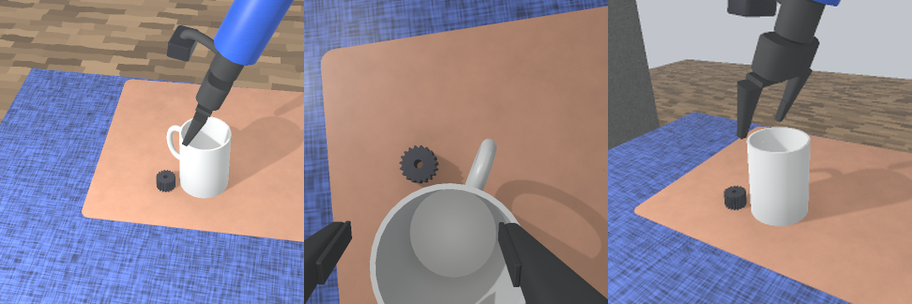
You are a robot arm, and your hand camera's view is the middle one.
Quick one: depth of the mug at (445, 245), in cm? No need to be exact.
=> I'd say 24 cm.
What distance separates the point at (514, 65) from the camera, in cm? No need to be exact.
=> Roughly 27 cm.
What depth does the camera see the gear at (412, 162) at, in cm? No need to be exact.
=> 24 cm.
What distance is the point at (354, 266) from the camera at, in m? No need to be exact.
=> I'd say 0.25 m.
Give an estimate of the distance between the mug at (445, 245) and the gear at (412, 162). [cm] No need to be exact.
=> That's roughly 8 cm.
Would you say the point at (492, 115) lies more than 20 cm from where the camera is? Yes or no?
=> yes
